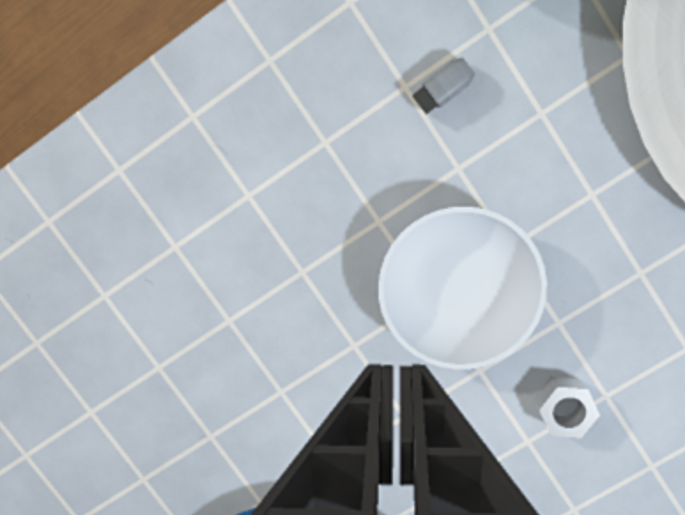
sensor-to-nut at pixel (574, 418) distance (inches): 14.7
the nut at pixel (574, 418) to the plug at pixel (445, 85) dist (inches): 8.8
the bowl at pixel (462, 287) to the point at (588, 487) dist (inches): 6.4
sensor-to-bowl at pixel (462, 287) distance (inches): 14.4
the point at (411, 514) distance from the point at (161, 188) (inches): 10.7
